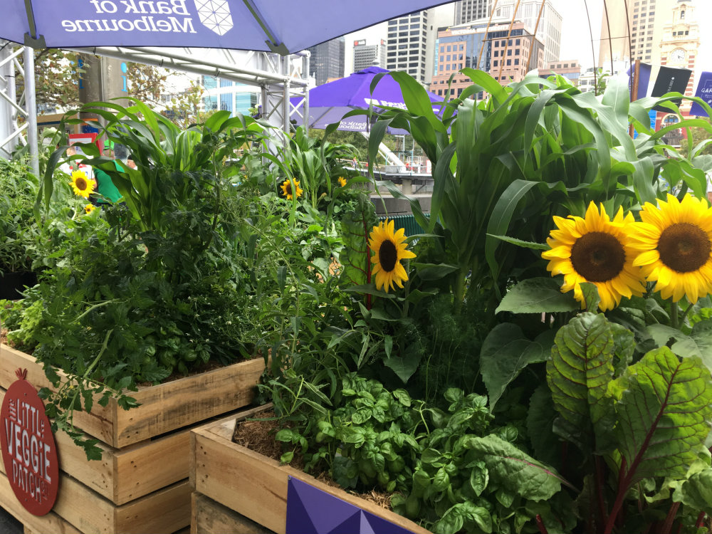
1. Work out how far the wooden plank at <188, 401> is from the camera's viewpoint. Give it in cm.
The camera is 252.5 cm from the wooden plank at <188, 401>.
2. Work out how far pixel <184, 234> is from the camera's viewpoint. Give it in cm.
The camera is 247.1 cm from pixel <184, 234>.
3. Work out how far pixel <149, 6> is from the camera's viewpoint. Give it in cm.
The camera is 327.4 cm from pixel <149, 6>.
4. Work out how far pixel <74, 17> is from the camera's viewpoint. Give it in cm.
The camera is 326.8 cm from pixel <74, 17>.
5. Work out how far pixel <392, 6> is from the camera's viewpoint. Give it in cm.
The camera is 300.3 cm from pixel <392, 6>.
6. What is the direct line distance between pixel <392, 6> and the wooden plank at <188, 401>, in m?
Somewhere around 1.615 m.
